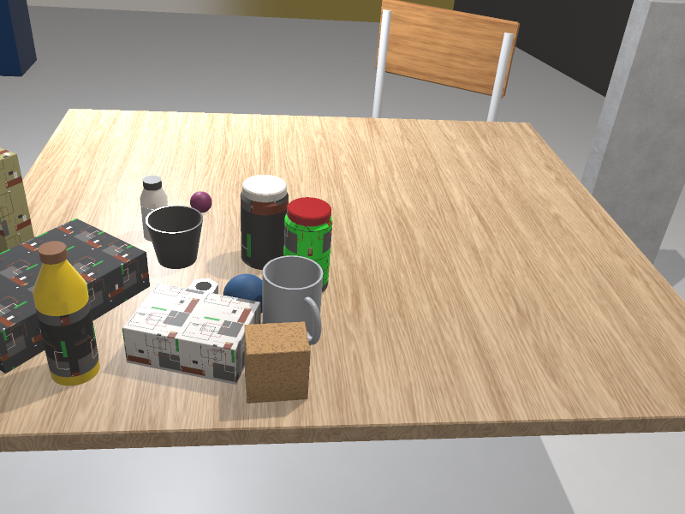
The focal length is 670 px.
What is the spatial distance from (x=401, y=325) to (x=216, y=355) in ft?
0.955

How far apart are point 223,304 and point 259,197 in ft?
0.629

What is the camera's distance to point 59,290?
30.66 inches

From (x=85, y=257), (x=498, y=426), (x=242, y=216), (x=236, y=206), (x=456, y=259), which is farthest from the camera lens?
(x=236, y=206)

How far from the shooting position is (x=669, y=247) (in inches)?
102.41

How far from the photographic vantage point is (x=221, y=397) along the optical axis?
85.3cm

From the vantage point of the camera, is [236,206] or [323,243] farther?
[236,206]

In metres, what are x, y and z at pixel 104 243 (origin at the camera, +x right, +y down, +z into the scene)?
(-0.360, -0.020, 1.012)

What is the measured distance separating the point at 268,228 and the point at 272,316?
0.186 metres

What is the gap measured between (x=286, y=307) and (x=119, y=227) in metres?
0.439

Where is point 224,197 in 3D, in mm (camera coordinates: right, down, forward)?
(-227, -115, 1295)

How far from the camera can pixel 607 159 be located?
1.851 metres

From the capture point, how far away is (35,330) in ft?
2.870

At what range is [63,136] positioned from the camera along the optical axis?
58.08 inches

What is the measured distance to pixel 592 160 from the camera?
190.3cm

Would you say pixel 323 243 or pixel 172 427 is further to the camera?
pixel 323 243

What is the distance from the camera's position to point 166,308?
899 millimetres
